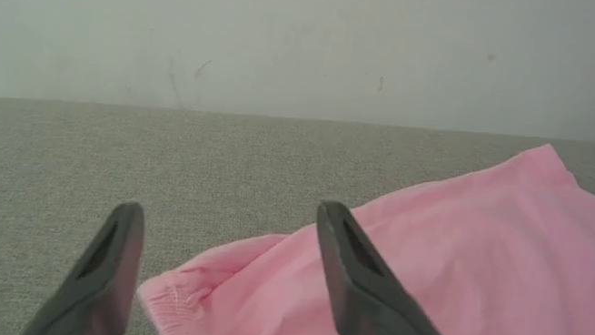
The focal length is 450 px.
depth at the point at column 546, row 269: 248 mm
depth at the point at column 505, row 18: 547 mm
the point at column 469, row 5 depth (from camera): 536 mm
